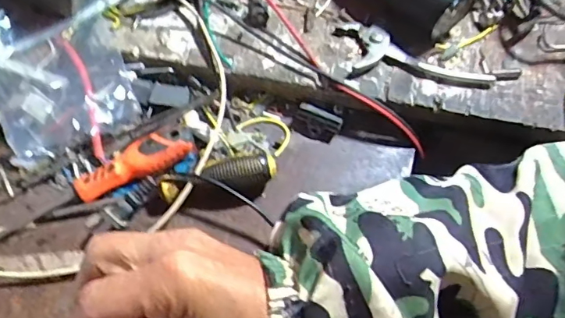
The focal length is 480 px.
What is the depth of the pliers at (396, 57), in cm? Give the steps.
Edges: (355, 63), (520, 75)
True size parallel to the image plane ~ 13.3 cm
Apparent size = sqrt((520 - 355)**2 + (75 - 63)**2) = 165 px
Depth = focal length * true size / apparent size = 480 * 13.3 / 165 = 38.7 cm
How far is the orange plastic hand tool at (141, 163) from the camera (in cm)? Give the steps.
Edges: (75, 192), (192, 142)
True size parallel to the image plane ~ 9.7 cm
Apparent size = sqrt((192 - 75)**2 + (192 - 142)**2) = 127 px
Depth = focal length * true size / apparent size = 480 * 9.7 / 127 = 36.7 cm
